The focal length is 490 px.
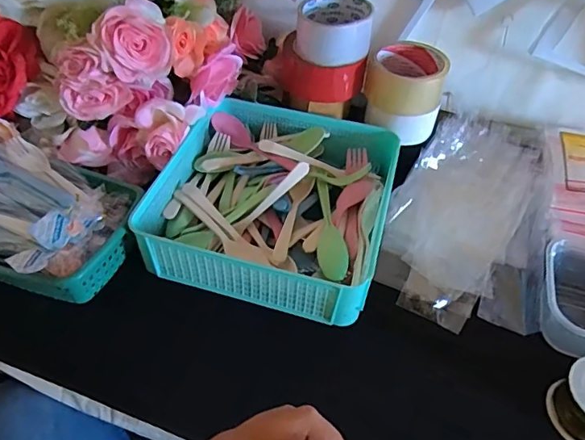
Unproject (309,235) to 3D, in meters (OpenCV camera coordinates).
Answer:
(0.019, 0.017, 0.533)

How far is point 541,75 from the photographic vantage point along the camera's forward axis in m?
0.637

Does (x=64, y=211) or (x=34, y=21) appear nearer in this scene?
(x=64, y=211)

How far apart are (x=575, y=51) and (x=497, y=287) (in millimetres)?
306

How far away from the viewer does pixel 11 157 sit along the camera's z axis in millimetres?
551

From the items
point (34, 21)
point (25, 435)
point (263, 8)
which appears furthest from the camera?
point (263, 8)

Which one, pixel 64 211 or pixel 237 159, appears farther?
pixel 237 159

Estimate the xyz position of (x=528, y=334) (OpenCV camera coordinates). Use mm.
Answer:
(238, 115, 503)

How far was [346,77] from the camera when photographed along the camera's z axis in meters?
0.600

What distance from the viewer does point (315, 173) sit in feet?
1.946

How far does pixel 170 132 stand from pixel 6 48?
21.2cm

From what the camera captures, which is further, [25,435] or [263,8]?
[263,8]

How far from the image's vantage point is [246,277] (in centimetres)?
48.6

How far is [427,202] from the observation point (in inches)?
23.61

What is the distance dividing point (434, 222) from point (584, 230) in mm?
163

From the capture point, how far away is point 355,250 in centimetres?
52.8

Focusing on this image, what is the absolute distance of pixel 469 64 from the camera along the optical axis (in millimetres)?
662

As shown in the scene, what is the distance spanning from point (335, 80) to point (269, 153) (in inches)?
4.74

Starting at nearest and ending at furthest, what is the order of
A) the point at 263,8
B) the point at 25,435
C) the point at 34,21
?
the point at 25,435
the point at 34,21
the point at 263,8

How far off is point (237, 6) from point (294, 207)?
276 millimetres

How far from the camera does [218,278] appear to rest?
501mm

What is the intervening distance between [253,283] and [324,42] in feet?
0.969

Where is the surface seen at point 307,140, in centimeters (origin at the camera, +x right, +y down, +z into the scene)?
(1.8, -10.0, 60.7)
